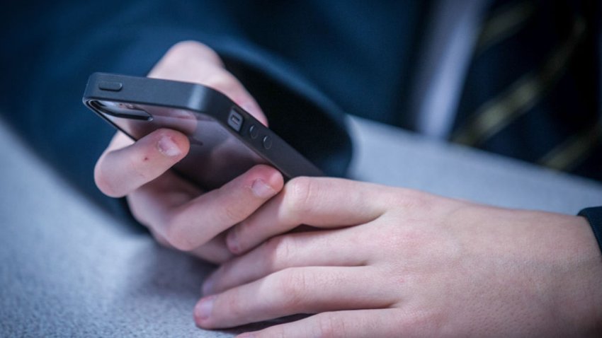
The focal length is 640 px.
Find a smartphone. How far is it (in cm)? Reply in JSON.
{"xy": [197, 121], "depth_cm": 26.7}
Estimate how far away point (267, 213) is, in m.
0.319
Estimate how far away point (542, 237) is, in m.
0.307
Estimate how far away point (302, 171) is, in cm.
32.3
